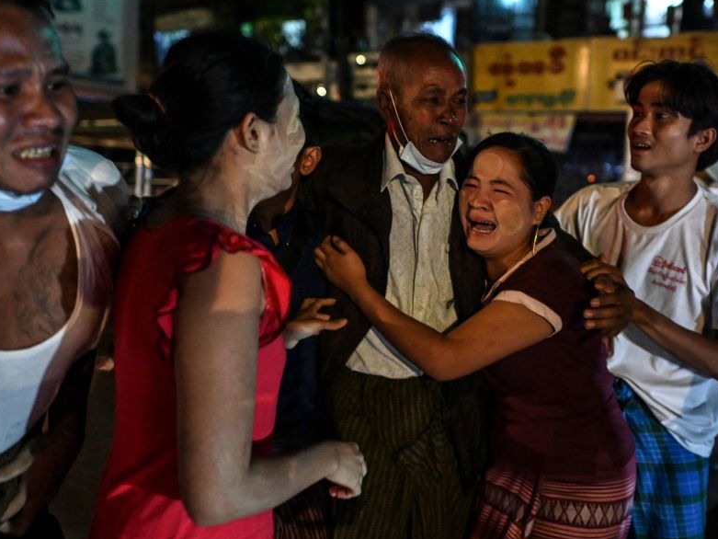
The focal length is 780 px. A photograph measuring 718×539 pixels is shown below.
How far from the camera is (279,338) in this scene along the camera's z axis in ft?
5.27

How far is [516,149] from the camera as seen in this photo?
2.27 meters

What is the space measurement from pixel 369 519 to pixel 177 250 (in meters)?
1.25

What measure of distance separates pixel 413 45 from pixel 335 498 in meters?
1.47

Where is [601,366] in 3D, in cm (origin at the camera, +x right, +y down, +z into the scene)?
(71, 29, 229)

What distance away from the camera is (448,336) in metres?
2.14

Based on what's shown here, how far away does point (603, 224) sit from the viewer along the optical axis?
290cm

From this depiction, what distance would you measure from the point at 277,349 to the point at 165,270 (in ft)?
0.98

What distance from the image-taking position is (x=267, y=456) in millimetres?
1623

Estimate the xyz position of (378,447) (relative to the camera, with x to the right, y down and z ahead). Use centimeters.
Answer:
(6, 54, 235)

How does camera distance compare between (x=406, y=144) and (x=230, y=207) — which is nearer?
(x=230, y=207)

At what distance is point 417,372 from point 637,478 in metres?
0.93

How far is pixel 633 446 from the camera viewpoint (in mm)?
2361

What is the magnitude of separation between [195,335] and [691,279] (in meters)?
1.88

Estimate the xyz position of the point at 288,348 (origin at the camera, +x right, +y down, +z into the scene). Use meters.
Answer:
(-0.20, 0.22, 2.17)

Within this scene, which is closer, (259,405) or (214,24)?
(259,405)

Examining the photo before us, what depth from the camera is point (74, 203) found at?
1.82 metres

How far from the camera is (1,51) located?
1.52 meters

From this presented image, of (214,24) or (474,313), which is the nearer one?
(474,313)

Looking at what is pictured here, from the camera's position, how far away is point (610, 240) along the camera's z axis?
9.35 feet

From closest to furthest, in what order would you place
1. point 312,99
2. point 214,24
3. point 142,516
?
point 142,516, point 312,99, point 214,24

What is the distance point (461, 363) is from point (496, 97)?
12.5m

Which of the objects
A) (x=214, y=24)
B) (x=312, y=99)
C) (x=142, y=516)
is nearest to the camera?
(x=142, y=516)
